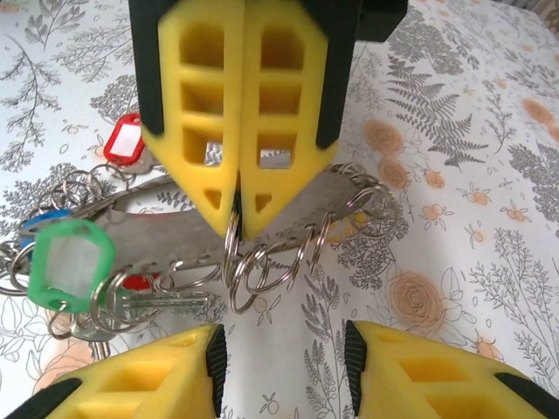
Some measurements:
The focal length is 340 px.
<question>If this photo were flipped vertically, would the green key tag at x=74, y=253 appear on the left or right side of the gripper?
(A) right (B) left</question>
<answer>B</answer>
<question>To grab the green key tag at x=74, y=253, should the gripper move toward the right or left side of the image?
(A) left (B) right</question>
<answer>A</answer>
